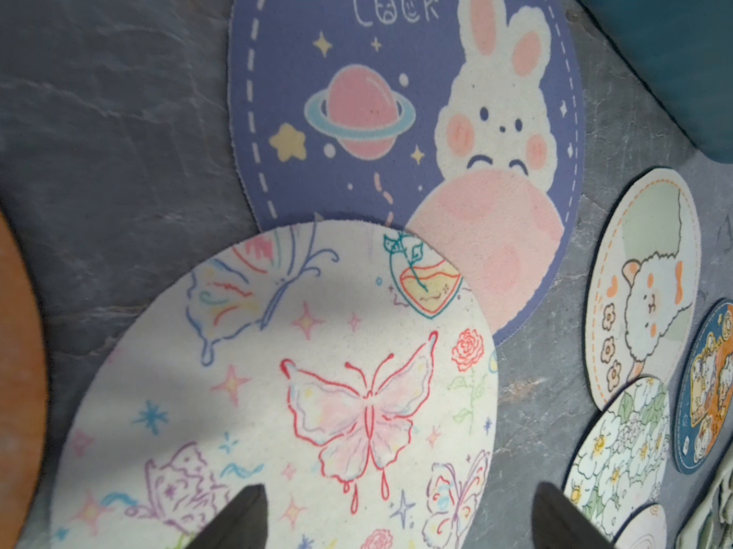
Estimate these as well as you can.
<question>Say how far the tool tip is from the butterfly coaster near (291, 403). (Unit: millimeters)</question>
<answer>49</answer>
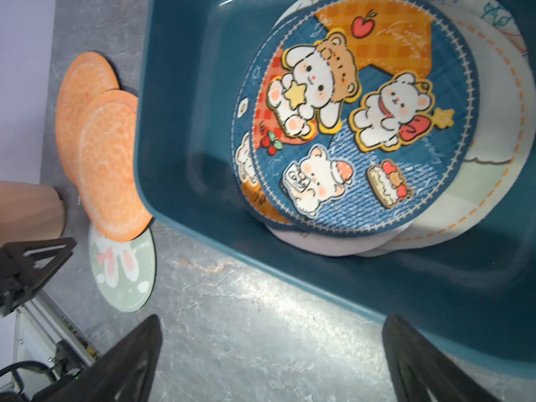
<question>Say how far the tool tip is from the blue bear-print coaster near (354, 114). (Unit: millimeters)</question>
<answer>158</answer>
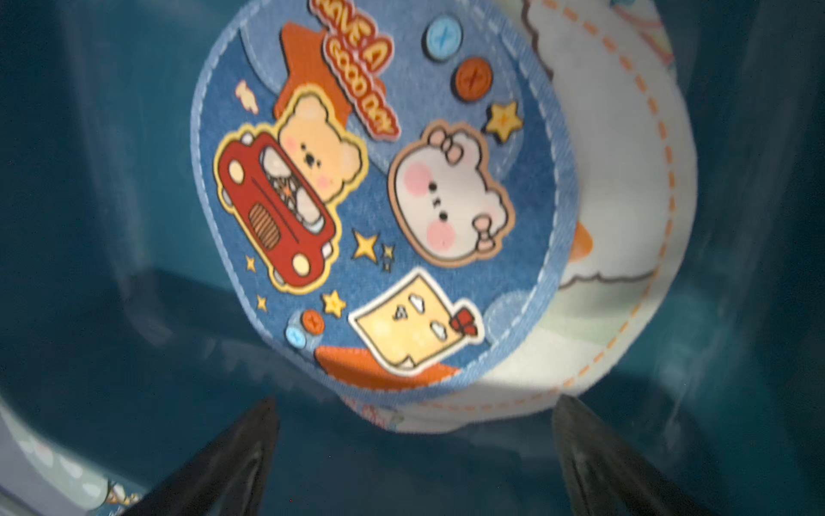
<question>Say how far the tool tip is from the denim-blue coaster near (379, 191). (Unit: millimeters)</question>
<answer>81</answer>
